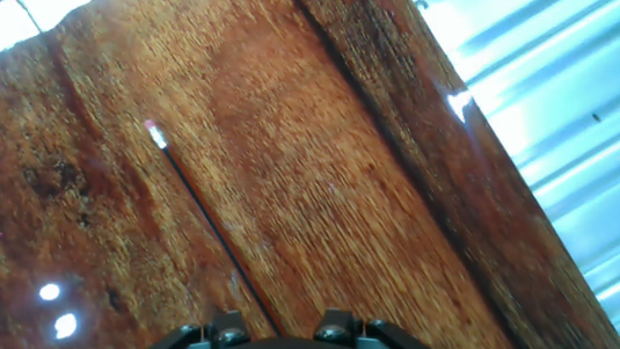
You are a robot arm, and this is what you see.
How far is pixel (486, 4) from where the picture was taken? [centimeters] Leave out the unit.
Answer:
34.3
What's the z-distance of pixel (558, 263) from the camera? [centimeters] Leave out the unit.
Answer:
34.6
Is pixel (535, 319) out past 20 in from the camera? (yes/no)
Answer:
No.
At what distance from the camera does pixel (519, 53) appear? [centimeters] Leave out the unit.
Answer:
34.4
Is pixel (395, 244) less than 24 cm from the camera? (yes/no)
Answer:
No.
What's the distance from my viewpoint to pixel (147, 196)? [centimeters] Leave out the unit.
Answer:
34.4
